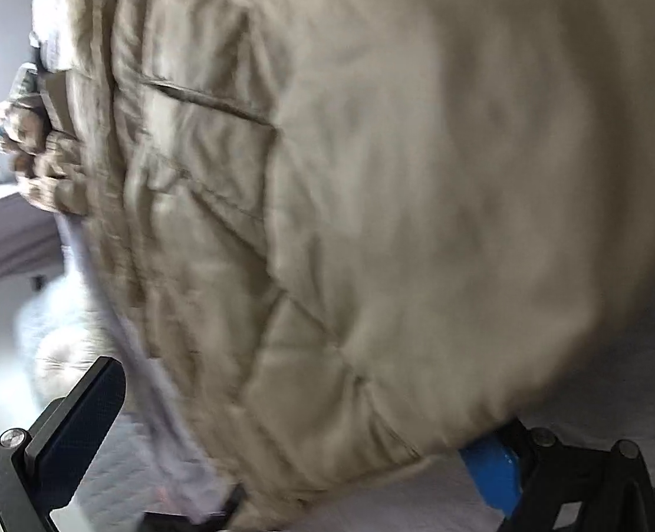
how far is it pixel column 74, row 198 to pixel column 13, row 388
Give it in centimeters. 172.2 cm.
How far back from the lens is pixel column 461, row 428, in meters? 0.077 m.
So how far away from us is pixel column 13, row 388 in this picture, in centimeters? 131.5 cm.
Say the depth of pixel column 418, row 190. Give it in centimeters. 7.0 cm.
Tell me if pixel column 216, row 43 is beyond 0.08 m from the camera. Yes.
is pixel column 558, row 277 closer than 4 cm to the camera No.
